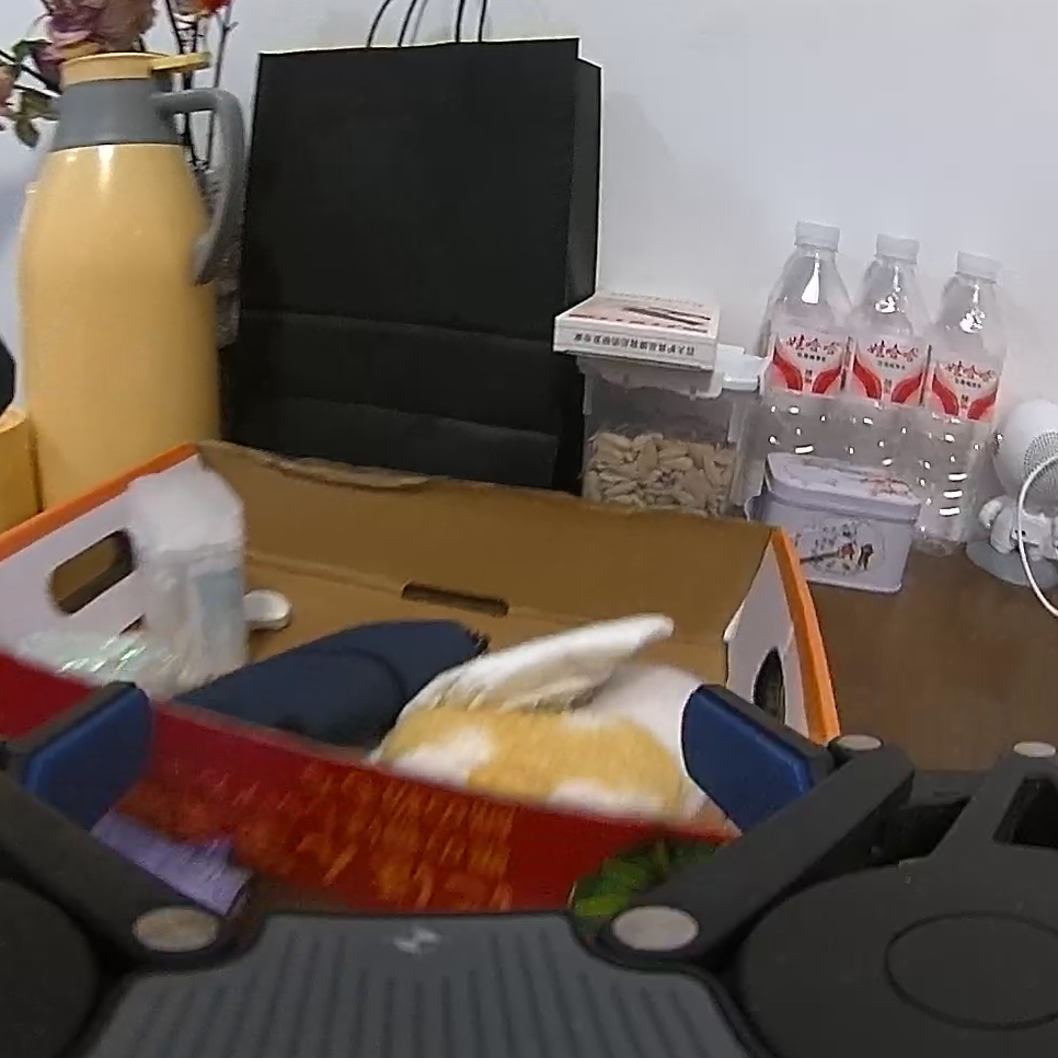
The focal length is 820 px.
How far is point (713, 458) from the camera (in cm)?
48.9
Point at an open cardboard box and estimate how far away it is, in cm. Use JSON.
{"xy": [528, 519], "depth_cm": 41.2}
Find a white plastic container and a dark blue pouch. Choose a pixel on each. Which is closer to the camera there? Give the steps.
White plastic container: pixel (188, 574), depth ≈ 32.5 cm
Dark blue pouch: pixel (353, 678), depth ≈ 28.4 cm
Comparison: 28.4 < 32.5
Closer: dark blue pouch
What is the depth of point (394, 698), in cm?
28.4
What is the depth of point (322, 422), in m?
0.598
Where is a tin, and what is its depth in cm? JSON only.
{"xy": [840, 536], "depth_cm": 46.5}
